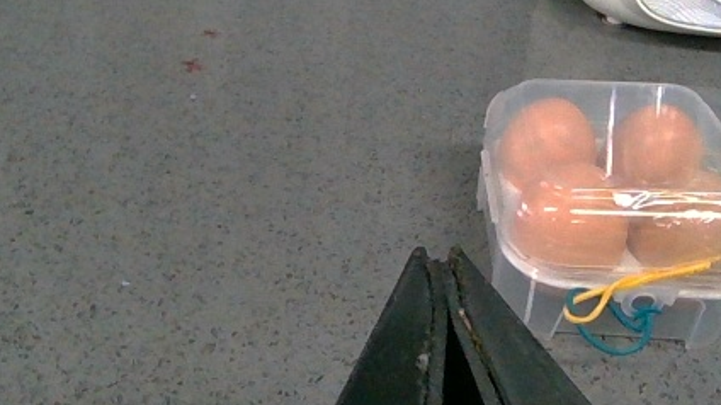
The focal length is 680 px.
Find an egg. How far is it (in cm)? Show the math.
Pixel: (568, 222)
Edge pixels: (516, 212), (627, 216)
Size in the image = sqrt((627 - 516)^2 + (216 - 212)^2) = 111 px
True size: about 3.7 cm
Depth = focal length * true size / size in the image = 680 * 3.7 / 111 = 22.7 cm
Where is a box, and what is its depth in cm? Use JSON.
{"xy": [614, 182], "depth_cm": 24.1}
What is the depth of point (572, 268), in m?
0.234
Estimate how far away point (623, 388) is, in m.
0.238
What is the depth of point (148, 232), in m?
0.291
